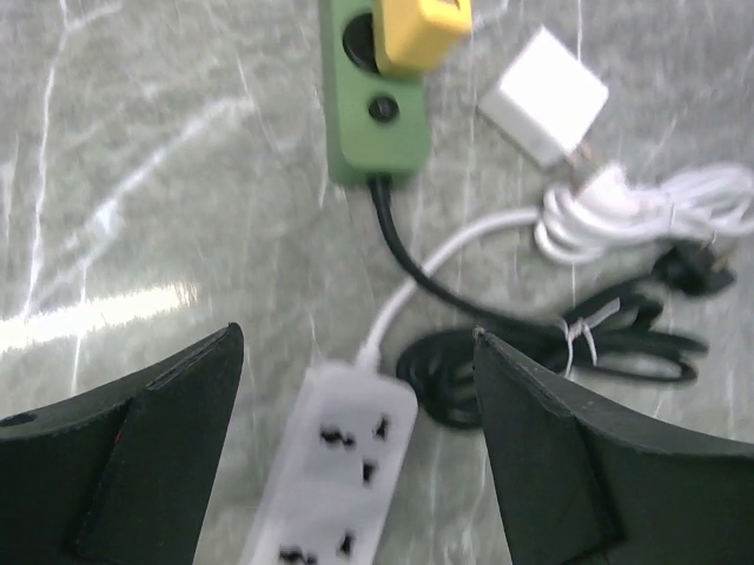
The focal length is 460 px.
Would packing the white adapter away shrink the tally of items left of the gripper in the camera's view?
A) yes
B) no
B

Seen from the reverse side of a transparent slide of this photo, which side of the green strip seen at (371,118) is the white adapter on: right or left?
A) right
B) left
B

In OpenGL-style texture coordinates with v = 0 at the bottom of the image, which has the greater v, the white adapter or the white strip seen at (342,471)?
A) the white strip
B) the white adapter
B

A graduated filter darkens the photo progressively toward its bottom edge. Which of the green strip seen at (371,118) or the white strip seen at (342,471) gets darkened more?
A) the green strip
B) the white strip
B

